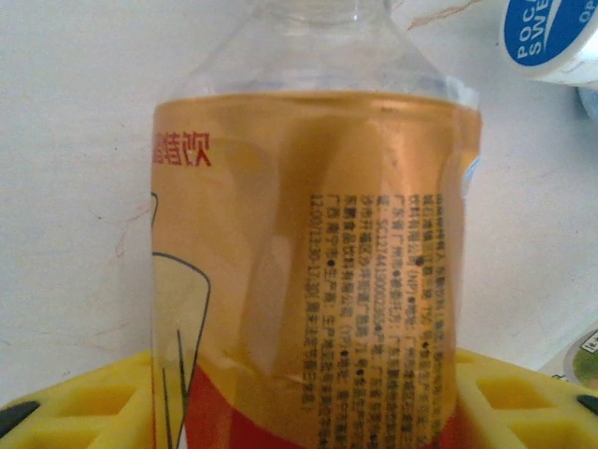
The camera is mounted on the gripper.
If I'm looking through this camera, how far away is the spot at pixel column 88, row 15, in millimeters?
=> It's roughly 86 mm from the lens.
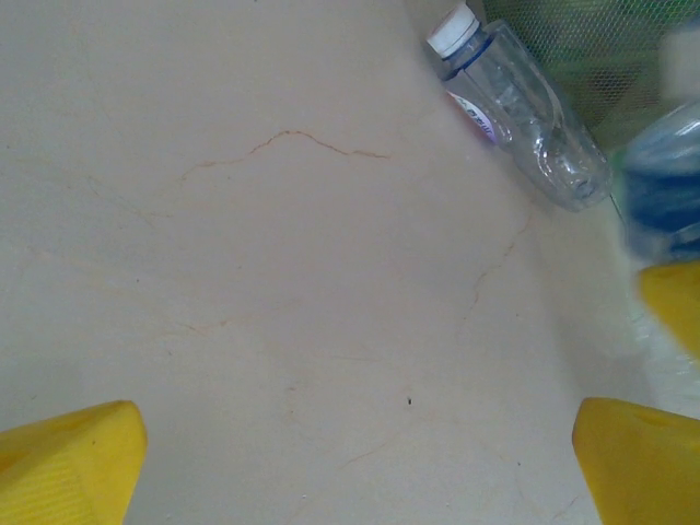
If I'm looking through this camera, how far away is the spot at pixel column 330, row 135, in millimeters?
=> It's roughly 241 mm from the lens.
